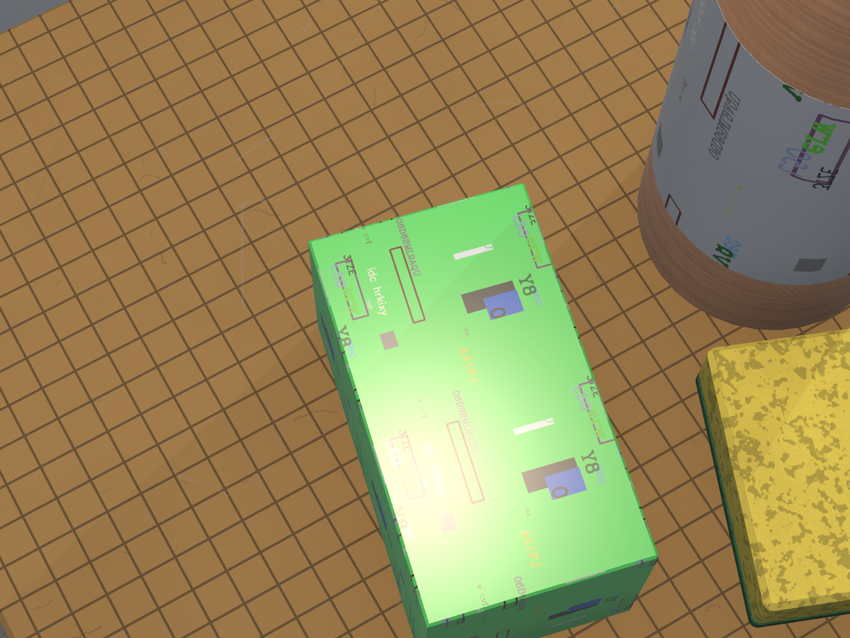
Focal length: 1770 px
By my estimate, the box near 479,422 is 515 millimetres from the camera.
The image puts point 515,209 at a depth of 540 millimetres.
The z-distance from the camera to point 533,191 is 621 millimetres.
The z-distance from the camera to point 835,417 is 563 millimetres.
